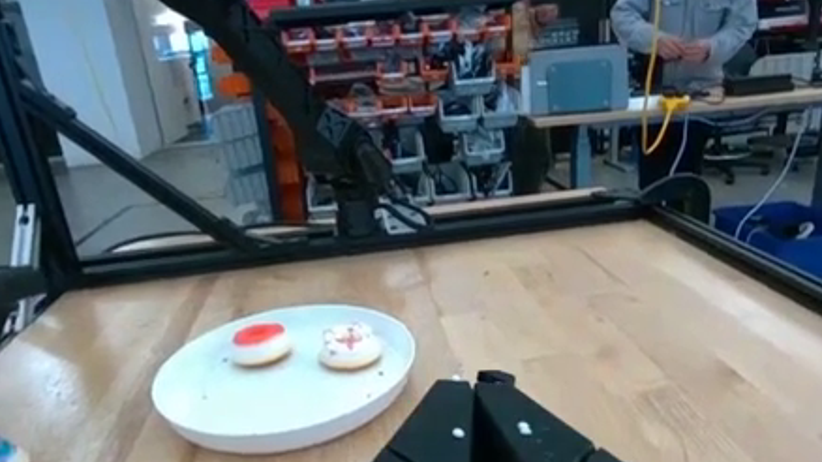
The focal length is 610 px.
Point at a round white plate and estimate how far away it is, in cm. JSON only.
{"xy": [276, 408], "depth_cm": 43.3}
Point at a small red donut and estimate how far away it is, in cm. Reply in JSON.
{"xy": [254, 335], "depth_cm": 49.6}
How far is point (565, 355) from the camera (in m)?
0.48
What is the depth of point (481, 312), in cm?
56.6
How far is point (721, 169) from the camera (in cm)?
365.3
